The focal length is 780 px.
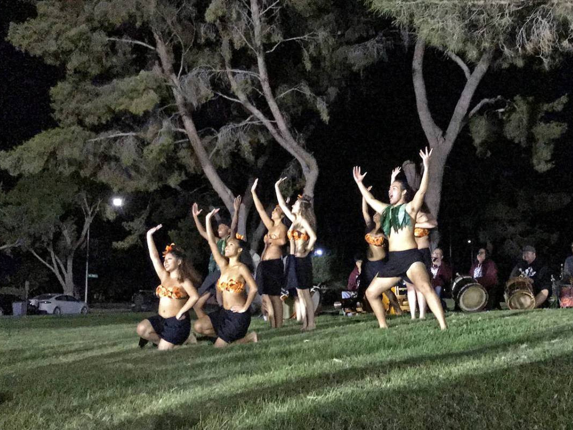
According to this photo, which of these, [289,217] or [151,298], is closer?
[289,217]

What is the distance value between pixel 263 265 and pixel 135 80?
485 inches

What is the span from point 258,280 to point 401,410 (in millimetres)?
7112

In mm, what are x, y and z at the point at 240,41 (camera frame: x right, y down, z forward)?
(-1372, -5154, 23083)

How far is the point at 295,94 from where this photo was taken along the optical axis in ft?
82.1

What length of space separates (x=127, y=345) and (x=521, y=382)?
21.5 ft

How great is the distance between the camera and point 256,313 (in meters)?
24.6

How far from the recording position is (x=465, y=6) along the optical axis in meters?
9.51

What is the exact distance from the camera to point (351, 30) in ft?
79.5

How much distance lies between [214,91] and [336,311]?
27.5ft

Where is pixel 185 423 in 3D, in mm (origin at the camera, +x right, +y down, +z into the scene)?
(-685, 1411, 5276)

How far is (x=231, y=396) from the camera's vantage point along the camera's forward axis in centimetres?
616

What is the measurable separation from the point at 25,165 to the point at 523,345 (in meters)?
20.7

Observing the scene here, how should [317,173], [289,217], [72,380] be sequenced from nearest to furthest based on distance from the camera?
[72,380], [289,217], [317,173]

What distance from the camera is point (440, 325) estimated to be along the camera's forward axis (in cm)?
998

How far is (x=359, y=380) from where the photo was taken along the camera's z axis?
256 inches

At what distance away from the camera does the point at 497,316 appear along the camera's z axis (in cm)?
1190

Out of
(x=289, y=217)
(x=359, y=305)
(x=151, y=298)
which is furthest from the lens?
(x=151, y=298)

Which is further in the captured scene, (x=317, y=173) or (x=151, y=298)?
(x=151, y=298)

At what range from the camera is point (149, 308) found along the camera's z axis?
146ft

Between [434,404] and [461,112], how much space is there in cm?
1821

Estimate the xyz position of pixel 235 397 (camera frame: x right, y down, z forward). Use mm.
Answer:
(-398, 1436, 6130)

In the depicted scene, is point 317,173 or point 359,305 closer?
point 359,305
